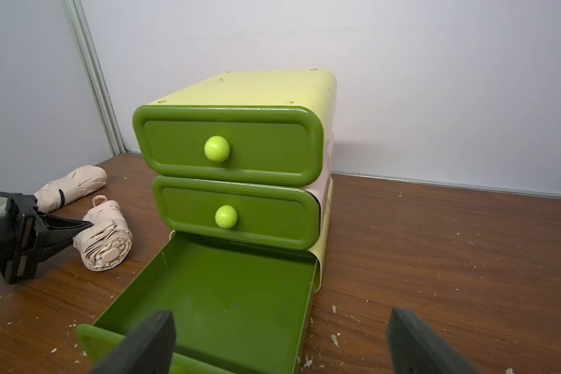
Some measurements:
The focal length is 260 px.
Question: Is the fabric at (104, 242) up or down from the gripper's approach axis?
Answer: Down.

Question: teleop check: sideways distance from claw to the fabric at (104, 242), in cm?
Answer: 24.9 centimetres to the left.

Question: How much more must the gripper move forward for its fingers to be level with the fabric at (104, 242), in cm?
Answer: 25.0 centimetres.

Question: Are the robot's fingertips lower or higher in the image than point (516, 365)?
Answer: Higher.

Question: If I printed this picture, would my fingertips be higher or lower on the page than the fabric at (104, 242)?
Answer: Lower.

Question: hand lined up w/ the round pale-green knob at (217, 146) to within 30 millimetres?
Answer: No.

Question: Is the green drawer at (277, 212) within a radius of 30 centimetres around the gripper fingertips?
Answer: Yes.

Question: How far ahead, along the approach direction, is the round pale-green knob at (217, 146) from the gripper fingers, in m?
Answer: 0.173 metres.

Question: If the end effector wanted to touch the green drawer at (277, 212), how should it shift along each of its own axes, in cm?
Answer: 0.9 centimetres to the right, 7.0 centimetres down and 17.0 centimetres forward.

